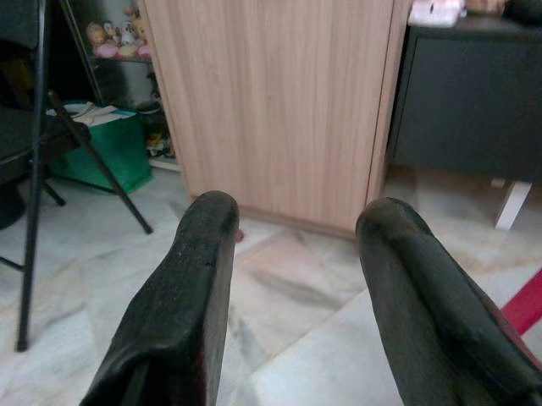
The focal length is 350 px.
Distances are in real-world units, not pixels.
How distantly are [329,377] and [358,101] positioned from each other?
23.43 inches

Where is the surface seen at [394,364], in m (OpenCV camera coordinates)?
(0.029, 0.039, 0.082)

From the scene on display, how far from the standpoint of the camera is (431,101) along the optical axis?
0.840 meters

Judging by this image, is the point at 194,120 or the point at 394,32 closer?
the point at 394,32

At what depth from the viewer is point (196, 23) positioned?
77.2cm

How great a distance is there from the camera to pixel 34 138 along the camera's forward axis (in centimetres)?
76.3

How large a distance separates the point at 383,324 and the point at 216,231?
0.162ft

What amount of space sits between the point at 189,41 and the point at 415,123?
59.9 centimetres

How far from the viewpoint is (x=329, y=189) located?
903mm

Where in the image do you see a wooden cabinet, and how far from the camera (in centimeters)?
(271, 101), 81.8 centimeters

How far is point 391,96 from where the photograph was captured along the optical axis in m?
0.786

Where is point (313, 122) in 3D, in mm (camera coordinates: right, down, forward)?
(97, -188, 805)

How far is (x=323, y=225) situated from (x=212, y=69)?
0.513m

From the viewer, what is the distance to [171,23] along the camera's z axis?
79.7 centimetres

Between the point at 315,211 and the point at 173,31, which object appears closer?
the point at 173,31

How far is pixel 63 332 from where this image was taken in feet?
2.755

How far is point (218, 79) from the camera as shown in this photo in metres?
0.836

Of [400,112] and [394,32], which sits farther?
[400,112]
